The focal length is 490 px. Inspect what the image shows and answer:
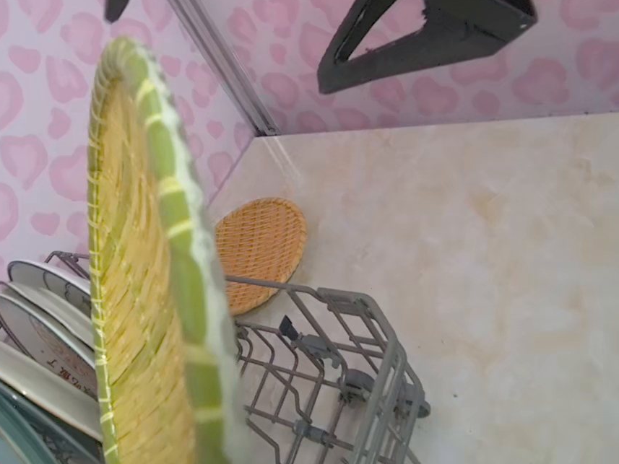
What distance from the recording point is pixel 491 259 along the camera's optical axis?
19.41 inches

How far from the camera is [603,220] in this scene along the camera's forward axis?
470 millimetres

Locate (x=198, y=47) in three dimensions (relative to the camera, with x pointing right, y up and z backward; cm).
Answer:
(-18.5, 28.0, -77.2)

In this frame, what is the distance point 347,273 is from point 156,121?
1.614 ft

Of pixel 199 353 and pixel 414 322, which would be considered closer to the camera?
pixel 199 353

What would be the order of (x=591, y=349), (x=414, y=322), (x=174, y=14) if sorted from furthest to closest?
(x=174, y=14) > (x=414, y=322) > (x=591, y=349)

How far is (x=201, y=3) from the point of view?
738mm

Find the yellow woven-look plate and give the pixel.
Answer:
[149,325]

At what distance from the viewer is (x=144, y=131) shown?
7.4 cm

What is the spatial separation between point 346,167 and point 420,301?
0.791 ft

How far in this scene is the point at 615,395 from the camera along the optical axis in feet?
1.255

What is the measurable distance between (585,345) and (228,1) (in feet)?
2.003

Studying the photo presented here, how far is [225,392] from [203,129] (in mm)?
775

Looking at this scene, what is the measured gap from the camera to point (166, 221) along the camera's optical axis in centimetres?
6.5

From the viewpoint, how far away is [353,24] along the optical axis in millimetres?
211

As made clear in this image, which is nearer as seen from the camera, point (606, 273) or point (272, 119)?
point (606, 273)

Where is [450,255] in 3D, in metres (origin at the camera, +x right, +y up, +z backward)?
(0.136, -0.022, -0.516)

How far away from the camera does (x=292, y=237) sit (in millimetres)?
613
